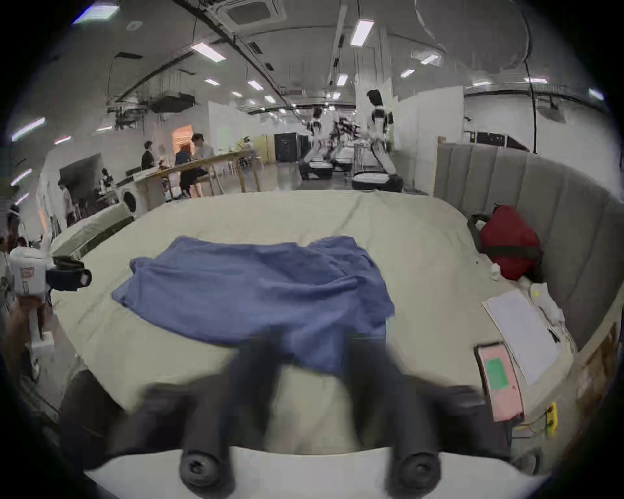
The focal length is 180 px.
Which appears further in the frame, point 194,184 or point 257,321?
point 194,184

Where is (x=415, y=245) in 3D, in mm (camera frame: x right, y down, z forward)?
(288, -13, 463)

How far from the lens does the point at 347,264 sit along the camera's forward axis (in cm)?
36.3

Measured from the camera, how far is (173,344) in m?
0.225

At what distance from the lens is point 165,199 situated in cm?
235.3

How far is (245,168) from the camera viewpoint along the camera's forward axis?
611.7 centimetres

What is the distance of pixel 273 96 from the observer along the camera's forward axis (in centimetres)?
595.3

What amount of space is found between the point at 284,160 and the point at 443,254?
812.5 cm

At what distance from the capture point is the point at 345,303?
0.278 m

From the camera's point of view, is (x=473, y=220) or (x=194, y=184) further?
(x=194, y=184)

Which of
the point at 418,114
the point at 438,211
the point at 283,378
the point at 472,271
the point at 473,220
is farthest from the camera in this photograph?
the point at 418,114

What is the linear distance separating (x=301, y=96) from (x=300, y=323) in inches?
348.89

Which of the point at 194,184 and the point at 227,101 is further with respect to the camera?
the point at 227,101

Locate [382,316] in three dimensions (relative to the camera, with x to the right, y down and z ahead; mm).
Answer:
(114, 107, 273)

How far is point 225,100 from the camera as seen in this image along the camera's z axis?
5.795 meters

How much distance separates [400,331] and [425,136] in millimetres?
3174

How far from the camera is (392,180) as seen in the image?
214.9cm

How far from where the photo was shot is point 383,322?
267 mm

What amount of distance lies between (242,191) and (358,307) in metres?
1.932

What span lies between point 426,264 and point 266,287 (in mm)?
366

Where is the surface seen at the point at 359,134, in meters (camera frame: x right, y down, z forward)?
(0.582, -1.409, 1.911)

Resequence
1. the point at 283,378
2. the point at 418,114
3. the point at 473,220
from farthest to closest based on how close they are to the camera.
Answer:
the point at 418,114 > the point at 473,220 > the point at 283,378

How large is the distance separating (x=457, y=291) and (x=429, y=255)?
138 millimetres
